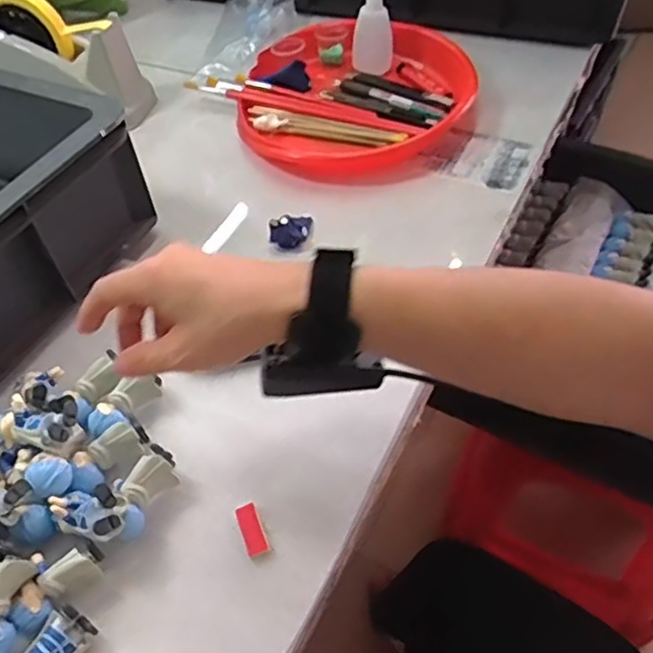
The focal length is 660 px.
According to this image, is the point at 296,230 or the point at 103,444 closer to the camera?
the point at 103,444

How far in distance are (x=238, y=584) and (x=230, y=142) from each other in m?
0.455

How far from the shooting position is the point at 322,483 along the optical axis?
0.430m

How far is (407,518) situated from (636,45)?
1.678 metres

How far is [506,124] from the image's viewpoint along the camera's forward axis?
2.223 feet

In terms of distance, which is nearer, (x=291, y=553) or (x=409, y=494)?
(x=291, y=553)

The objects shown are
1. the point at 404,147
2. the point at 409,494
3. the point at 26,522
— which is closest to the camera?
the point at 26,522

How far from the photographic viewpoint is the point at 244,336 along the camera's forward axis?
1.096ft

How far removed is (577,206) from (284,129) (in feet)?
1.296

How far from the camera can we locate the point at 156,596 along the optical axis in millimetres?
388

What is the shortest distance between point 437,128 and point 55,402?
0.450m

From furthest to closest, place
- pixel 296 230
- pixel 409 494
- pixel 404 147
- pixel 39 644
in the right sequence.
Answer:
pixel 409 494
pixel 404 147
pixel 296 230
pixel 39 644

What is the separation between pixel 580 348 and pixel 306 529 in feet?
0.661

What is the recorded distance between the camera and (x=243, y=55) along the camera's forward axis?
2.483ft

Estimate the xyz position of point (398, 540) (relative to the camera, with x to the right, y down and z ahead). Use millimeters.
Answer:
(119, 358, 1088)

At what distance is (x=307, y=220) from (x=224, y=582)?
0.334 meters

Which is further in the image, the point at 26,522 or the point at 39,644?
the point at 26,522

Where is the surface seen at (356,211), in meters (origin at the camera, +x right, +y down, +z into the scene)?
(0.026, -0.102, 0.597)

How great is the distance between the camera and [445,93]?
69.9 centimetres

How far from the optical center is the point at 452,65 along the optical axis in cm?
71.7

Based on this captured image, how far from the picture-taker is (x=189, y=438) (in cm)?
46.0

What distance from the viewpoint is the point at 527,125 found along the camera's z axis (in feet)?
2.217

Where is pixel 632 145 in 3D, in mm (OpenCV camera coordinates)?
(1028, -607, 2324)
